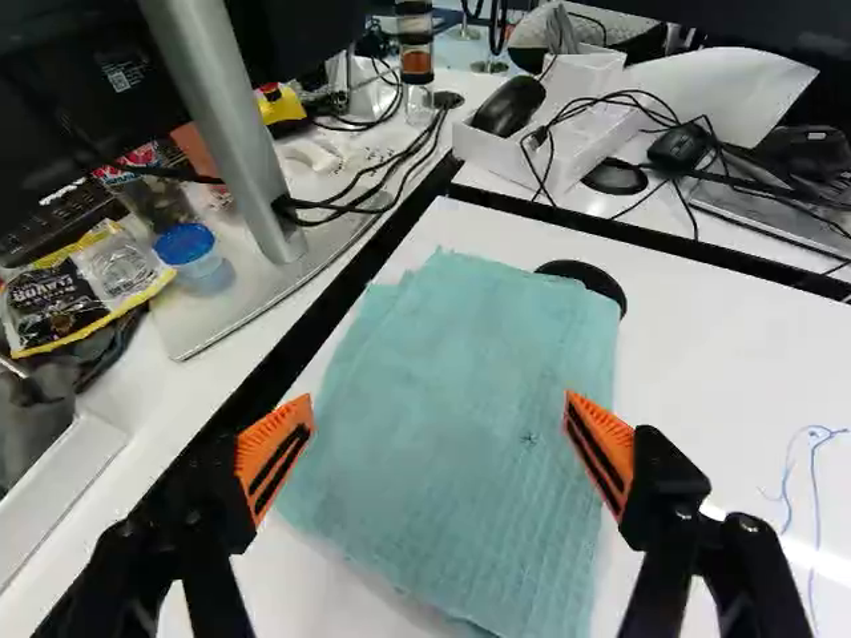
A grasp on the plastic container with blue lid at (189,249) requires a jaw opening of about 5 centimeters.
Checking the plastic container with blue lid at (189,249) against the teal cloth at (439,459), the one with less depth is the teal cloth.
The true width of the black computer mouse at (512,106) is 6 centimeters.
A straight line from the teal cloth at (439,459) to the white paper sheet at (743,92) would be 56 centimeters long.
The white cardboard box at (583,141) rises 10 centimeters from the work surface.
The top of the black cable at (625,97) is 7 centimeters above the work surface.
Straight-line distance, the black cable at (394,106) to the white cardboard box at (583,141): 44 centimeters.
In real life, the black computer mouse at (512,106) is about 9 centimeters long.
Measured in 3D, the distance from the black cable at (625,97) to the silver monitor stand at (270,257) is 50 centimeters.
